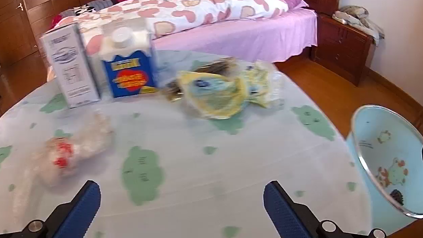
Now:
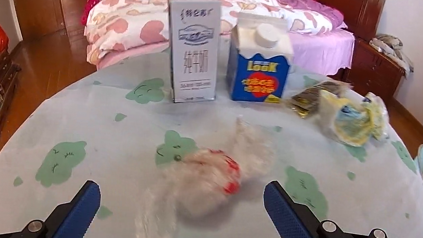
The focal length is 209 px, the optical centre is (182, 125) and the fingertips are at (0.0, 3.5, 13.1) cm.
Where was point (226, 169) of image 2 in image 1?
[57, 149]
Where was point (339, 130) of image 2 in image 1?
[202, 106]
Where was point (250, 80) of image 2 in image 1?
[120, 78]
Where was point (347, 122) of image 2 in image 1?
[209, 96]
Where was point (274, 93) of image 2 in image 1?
[147, 84]
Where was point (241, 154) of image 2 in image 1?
[79, 139]
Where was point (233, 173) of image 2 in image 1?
[61, 152]
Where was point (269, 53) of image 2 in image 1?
[127, 52]
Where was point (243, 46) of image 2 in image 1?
[103, 53]
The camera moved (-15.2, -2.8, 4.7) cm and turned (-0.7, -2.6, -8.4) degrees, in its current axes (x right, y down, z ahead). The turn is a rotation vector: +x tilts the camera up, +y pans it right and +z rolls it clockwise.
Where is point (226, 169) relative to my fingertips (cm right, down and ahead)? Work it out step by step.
Same point in image 1: (57, 149)
Lens distortion: too large to triangulate
Depth by eye ≈ 14.6 cm
Right of the camera = (x − centre x) × depth ÷ focal length = (226 − 182) × 14.6 ÷ 209 = 3.1 cm
Down from the camera = (y − centre y) × depth ÷ focal length = (169 − 125) × 14.6 ÷ 209 = 3.1 cm
From the fingertips = (right, down, depth) − fingertips = (3.1, 3.1, 14.6) − (0.0, 3.5, 13.1) = (3.1, -0.4, 1.5) cm
Between the fingers? no
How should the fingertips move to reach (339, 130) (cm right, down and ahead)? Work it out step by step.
Same point in image 1: (202, 106)
Lens distortion: too large to triangulate
Depth by eye ≈ 19.8 cm
Right of the camera ≈ 18.8 cm
Down from the camera ≈ 0.6 cm
From the fingertips = (right, down, depth) − fingertips = (18.8, 0.6, 19.8) − (0.0, 3.5, 13.1) = (18.8, -2.9, 6.7) cm
Between the fingers? no
